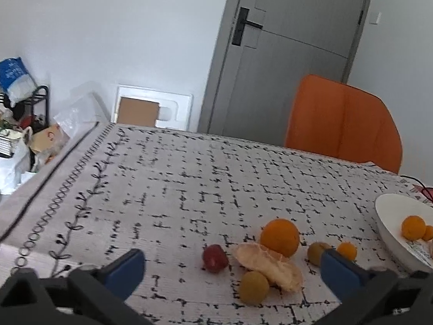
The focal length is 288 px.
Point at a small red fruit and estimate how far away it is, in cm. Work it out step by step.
Position in the image: (215, 258)
Edge pixels: (215, 244), (216, 273)
Apparent size = √((216 − 215)² + (273 − 244)²) = 29 px
True size ≈ 2.6 cm
Distance = focal length × true size ÷ apparent size = 288 × 2.6 ÷ 29 = 25.8 cm
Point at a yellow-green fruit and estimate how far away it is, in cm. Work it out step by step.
Position in the image: (254, 287)
Edge pixels: (239, 285), (269, 291)
Apparent size = √((269 − 239)² + (291 − 285)²) = 31 px
True size ≈ 2.5 cm
Distance = focal length × true size ÷ apparent size = 288 × 2.5 ÷ 31 = 23.2 cm
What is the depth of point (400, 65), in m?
1.253
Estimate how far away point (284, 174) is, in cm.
46.6
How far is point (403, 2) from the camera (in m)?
1.171
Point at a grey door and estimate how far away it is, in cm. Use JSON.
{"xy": [299, 23], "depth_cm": 154.0}
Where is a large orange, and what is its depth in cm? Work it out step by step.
Position in the image: (280, 237)
Edge pixels: (262, 229), (300, 244)
Apparent size = √((300 − 262)² + (244 − 229)²) = 41 px
True size ≈ 4.1 cm
Distance = focal length × true size ÷ apparent size = 288 × 4.1 ÷ 41 = 28.8 cm
